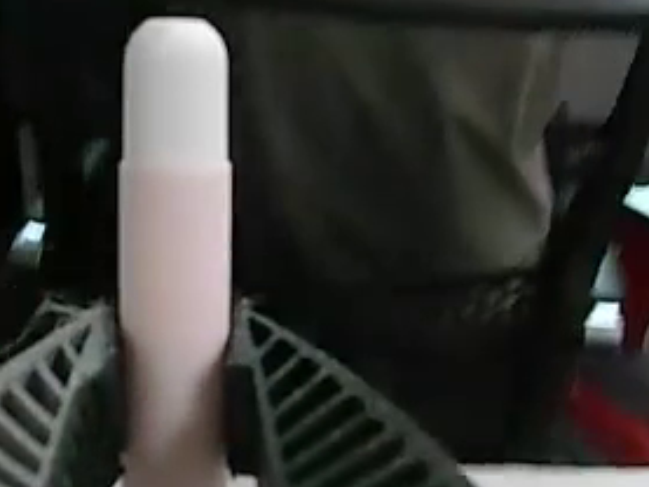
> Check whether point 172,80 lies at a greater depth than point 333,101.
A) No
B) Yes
A
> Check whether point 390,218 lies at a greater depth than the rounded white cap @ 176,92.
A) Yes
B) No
A
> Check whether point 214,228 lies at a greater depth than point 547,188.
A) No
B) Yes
A
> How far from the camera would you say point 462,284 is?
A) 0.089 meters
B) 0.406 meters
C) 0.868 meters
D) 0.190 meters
C
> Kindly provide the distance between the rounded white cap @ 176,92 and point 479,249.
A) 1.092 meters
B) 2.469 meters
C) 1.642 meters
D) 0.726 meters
D
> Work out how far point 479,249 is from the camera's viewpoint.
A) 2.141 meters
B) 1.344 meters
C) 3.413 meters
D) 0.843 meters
D
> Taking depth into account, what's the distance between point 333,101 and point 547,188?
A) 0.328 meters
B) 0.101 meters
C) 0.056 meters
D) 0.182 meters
D
